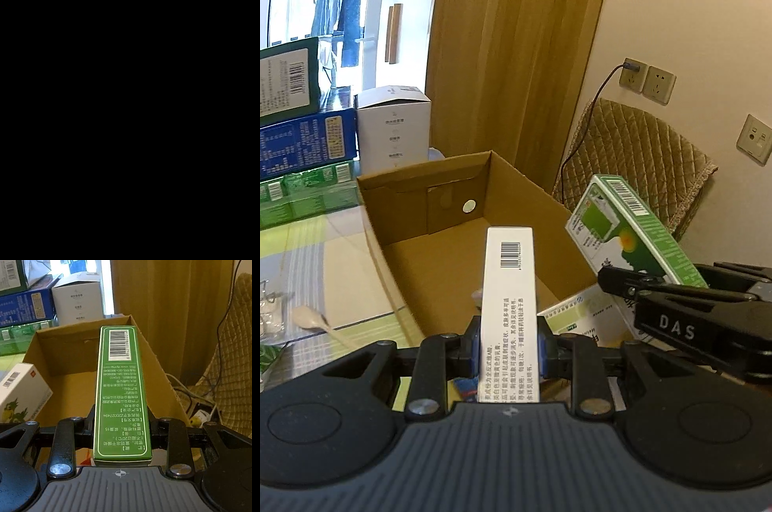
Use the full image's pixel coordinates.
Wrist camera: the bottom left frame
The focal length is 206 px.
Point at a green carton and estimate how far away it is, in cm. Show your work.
Pixel: (120, 395)
Edges: (95, 394), (145, 394)
Span in the image = 145 - 95 = 50 px
Actual span ~ 2.7 cm
Depth = focal length * actual span / span in the image = 206 * 2.7 / 50 = 11.1 cm
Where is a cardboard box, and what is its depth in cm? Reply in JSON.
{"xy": [65, 357], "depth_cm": 45.8}
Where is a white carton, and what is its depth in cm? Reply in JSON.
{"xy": [10, 395], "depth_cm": 14.7}
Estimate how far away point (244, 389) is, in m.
0.626
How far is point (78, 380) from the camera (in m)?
0.471
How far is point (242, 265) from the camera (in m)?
0.630
